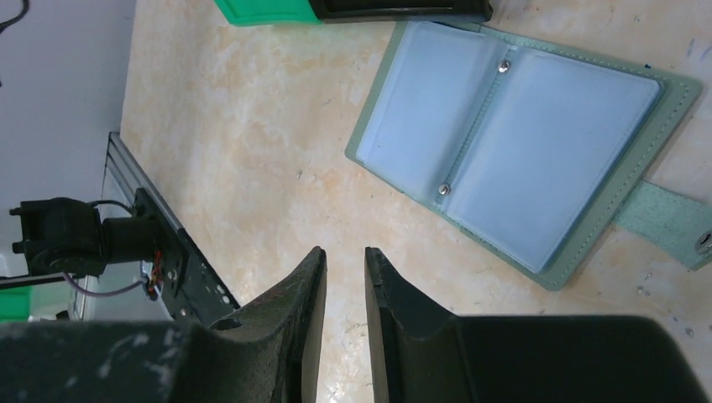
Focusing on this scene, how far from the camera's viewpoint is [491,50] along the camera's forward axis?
19.2 cm

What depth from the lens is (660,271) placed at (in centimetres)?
14.9

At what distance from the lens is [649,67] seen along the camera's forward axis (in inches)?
5.93

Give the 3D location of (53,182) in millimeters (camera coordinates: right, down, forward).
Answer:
(-571, -40, 675)

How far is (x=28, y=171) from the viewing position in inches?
25.26

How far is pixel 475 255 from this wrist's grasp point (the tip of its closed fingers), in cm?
9.1

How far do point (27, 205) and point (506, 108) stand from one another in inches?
19.81

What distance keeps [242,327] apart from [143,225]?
0.51 meters

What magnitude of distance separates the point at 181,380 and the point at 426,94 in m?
0.21

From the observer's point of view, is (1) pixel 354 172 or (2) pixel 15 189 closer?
(1) pixel 354 172

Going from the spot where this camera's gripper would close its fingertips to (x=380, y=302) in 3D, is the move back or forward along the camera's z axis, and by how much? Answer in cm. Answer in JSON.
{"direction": "back", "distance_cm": 5.9}

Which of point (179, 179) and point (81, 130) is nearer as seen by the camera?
point (179, 179)

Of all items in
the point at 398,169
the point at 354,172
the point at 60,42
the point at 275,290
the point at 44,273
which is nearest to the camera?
the point at 275,290

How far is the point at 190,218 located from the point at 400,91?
1.123 ft

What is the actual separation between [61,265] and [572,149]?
20.19 inches

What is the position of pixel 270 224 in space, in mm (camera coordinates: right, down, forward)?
(-80, 19, 339)

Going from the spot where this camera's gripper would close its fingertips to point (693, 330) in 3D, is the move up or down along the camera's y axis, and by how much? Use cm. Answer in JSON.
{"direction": "down", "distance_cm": 3.0}

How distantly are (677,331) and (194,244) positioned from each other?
1.517 ft

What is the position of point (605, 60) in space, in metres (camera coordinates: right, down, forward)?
(0.112, -0.064, 0.161)

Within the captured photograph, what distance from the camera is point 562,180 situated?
17.3 cm

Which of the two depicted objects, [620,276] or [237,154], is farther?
[237,154]

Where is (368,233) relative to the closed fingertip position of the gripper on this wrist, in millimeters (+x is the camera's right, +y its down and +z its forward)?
(12, 1, 108)

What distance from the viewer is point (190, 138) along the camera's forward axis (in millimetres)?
454

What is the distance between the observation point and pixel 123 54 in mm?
647

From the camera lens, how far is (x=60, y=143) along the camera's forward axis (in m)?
0.65

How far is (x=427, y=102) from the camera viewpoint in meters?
0.22

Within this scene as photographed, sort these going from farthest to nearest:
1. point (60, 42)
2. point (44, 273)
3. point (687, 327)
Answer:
1. point (60, 42)
2. point (44, 273)
3. point (687, 327)
